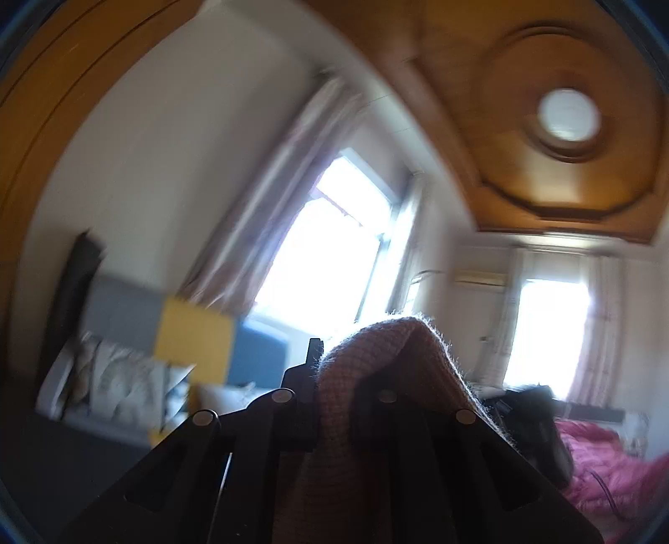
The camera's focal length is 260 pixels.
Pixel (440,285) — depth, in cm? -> approximately 308.1 cm
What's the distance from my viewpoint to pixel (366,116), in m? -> approximately 1.863 m
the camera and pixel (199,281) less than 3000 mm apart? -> yes
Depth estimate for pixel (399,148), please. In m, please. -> approximately 2.190 m
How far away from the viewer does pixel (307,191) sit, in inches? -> approximately 55.6 in
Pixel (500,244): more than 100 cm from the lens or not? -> yes
